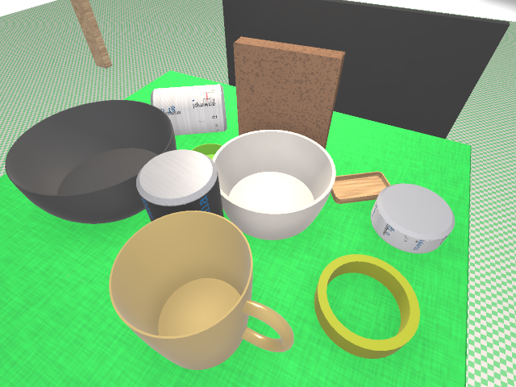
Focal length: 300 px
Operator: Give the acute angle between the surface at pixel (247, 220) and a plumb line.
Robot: 9°
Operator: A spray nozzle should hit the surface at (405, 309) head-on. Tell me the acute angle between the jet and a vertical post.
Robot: 89°
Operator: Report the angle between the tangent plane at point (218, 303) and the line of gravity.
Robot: 90°
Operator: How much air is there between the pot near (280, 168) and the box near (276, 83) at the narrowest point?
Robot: 6mm
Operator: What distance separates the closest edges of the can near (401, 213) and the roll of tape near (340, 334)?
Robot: 40mm
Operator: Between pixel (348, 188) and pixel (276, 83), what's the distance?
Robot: 170mm
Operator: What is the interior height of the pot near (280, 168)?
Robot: 62mm
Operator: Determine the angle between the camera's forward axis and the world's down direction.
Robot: 43°
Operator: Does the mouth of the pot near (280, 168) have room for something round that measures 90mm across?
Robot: Yes
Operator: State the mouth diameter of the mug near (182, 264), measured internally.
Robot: 97mm
